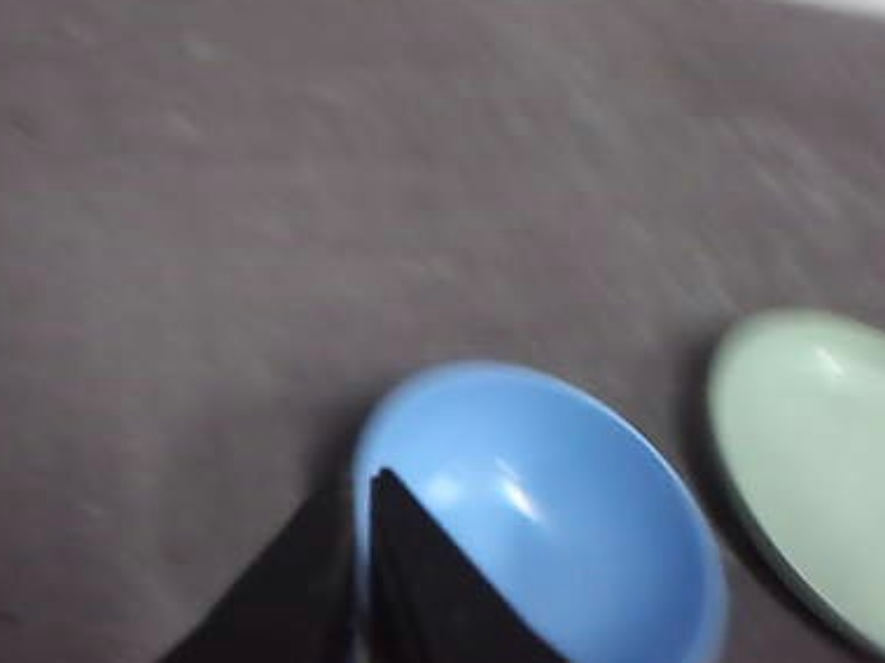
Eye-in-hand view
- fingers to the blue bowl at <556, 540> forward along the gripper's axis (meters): 0.24
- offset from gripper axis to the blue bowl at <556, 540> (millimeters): 75 right, 181 down
